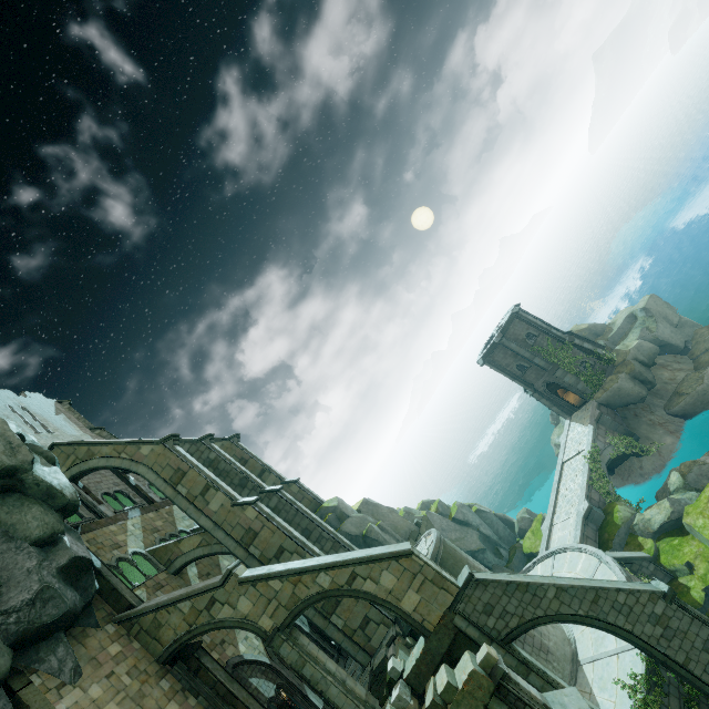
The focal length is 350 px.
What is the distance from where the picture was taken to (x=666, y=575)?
1858cm

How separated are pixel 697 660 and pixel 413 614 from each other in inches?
386

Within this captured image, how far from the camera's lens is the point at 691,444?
26109 millimetres

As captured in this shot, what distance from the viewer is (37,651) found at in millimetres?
11922

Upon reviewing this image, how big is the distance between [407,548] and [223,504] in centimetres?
1077

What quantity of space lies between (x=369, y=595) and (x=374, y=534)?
10638mm

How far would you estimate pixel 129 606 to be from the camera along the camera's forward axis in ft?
49.6

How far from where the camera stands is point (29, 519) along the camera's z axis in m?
13.6

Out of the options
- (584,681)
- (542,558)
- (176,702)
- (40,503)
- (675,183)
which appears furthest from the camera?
(675,183)

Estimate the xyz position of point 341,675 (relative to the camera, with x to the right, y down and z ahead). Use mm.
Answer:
(-493, 12404, 13711)

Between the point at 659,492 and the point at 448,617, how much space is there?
63.7 feet

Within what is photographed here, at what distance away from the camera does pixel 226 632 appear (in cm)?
1783

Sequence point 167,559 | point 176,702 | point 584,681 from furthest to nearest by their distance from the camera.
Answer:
point 167,559 > point 584,681 > point 176,702

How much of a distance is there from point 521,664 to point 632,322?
33.1 meters

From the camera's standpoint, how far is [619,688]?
1436 centimetres

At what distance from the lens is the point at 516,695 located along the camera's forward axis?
9523 mm

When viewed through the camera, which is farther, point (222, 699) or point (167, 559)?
point (167, 559)

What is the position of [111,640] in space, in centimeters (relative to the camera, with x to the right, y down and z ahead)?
(-958, 1128, 1397)

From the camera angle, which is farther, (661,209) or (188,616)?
(661,209)

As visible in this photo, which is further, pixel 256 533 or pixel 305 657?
pixel 256 533

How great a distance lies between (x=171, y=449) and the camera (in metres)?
20.5

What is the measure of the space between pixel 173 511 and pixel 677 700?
27025mm

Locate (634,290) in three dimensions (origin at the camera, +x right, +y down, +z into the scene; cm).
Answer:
(5864, -1335, 7431)
